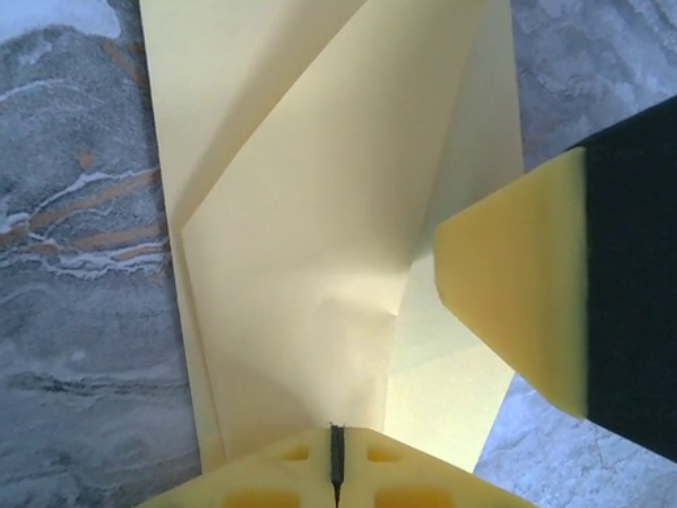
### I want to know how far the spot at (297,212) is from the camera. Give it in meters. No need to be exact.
about 0.09 m

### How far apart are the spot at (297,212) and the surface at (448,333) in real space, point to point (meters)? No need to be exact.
about 0.05 m

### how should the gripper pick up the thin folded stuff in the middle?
pinch it gently by a raised edge so it doesn't tear or crease more.

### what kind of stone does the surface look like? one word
marble

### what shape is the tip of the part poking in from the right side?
tapered with a blunt end

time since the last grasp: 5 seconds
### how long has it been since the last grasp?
5 seconds

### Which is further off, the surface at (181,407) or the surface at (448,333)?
the surface at (448,333)

